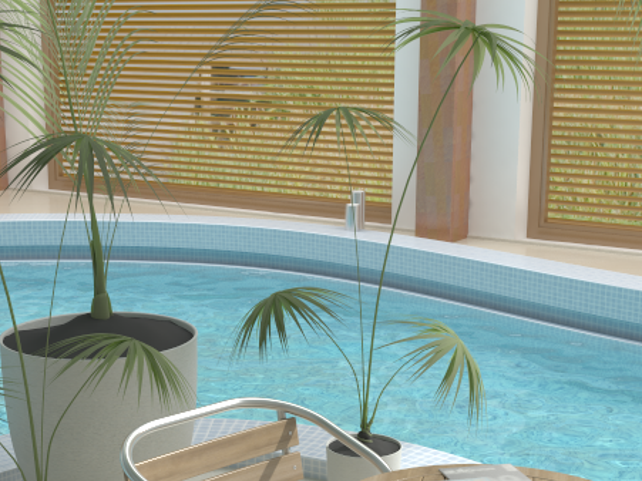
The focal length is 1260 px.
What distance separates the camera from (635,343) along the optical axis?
300 inches

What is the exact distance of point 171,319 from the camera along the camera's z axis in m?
4.43

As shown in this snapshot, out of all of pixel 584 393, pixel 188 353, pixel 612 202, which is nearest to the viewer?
pixel 188 353

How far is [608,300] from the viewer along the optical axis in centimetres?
773

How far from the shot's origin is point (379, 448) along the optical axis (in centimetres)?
402

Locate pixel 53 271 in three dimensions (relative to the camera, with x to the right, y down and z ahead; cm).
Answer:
(-208, 24, 974)

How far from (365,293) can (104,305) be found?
495 centimetres

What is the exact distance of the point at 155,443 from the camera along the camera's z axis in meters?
4.02

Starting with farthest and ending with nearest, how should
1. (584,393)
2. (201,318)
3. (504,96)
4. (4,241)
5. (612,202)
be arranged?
1. (612,202)
2. (4,241)
3. (504,96)
4. (201,318)
5. (584,393)

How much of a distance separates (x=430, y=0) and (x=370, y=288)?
2.12 m

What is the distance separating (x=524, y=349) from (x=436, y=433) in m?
1.69

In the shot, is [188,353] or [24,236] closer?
[188,353]

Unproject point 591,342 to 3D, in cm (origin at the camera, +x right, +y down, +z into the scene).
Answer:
(163, 62, 768)

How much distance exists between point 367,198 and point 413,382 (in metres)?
10.5

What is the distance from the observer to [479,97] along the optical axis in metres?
9.54

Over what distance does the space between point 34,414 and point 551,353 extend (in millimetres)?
4132

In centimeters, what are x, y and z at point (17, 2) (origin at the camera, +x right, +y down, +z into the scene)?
(-85, -67, 359)

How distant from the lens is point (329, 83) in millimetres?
10787

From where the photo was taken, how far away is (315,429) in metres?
4.98

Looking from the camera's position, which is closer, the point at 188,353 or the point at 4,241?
the point at 188,353

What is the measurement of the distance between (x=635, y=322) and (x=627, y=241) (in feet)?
5.92

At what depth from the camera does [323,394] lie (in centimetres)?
658

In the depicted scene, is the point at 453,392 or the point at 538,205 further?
the point at 538,205
